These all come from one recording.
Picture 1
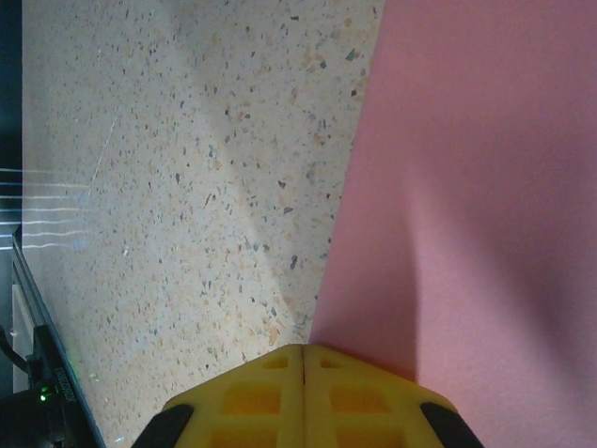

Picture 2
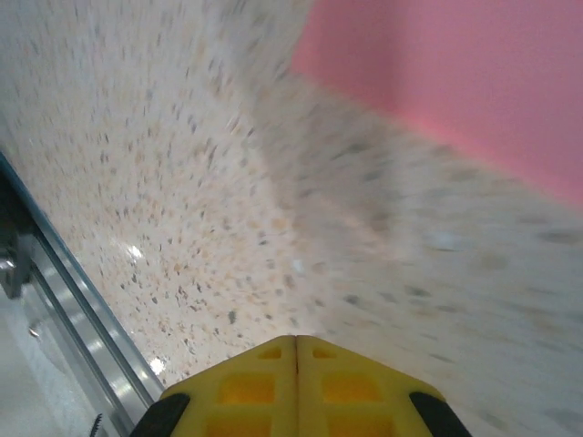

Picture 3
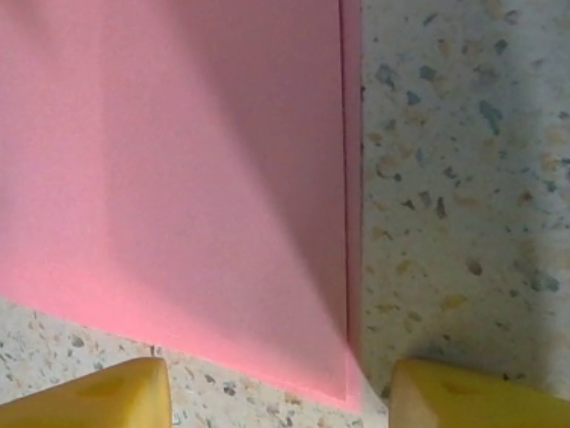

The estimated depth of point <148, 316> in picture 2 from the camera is 15.9 cm.
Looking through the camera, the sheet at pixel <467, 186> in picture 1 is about 6.6 cm away.
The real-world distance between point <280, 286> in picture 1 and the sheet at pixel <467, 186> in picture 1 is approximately 5.9 cm.
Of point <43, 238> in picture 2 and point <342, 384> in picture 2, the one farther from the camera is point <43, 238> in picture 2.
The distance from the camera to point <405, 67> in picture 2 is 7.9 cm.
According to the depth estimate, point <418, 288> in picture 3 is 8.9 cm from the camera.
